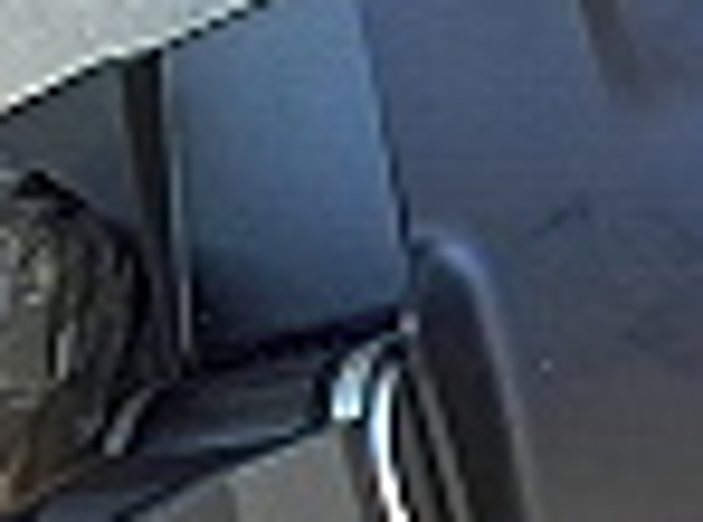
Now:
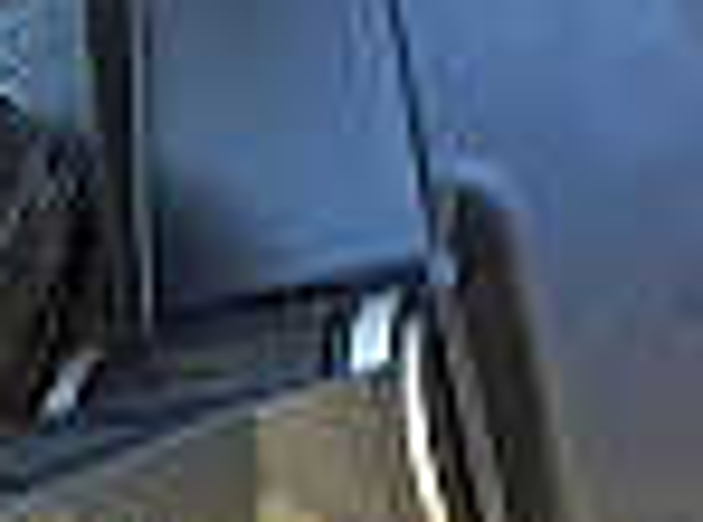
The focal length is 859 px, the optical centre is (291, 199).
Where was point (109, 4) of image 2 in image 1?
[145, 85]
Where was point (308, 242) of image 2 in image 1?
[318, 291]
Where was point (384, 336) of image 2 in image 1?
[361, 392]
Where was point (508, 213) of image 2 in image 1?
[469, 272]
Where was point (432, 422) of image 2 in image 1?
[402, 459]
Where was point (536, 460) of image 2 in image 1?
[501, 479]
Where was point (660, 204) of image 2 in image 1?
[598, 262]
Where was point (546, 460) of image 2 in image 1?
[509, 479]
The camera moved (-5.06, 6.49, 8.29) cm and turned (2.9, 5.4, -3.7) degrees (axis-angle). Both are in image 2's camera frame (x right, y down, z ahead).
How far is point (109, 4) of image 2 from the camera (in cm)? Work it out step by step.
Match in image 1: (145, 85)
Lens distortion: small
With the camera's turn undone = (145, 85) rotated by (-2.9, -5.4, 3.7) degrees = (68, 115)
Disparity in y = 115 - 4 = 111 px
Pixels from centre = 115 - 199 = -84 px
Depth = (focal length * move down - pixels from centre * move ahead) / disparity = (859 * 6.49 - (-84) * 8.29) / 111 = (5574.91 - (-696.36)) / 111 = 6271.27 / 111 = 56.5 cm
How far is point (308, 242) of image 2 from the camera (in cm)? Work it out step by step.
Match in image 1: (318, 291)
Lens distortion: small
With the camera's turn undone = (318, 291) rotated by (-2.9, -5.4, 3.7) degrees = (229, 334)
Disparity in y = 334 - 242 = 92 px
Pixels from centre = 334 - 199 = 135 px
Depth = (focal length * move down - pixels from centre * move ahead) / disparity = (859 * 6.49 - 135 * 8.29) / 92 = (5574.91 - 1119.15) / 92 = 4455.76 / 92 = 48.4 cm
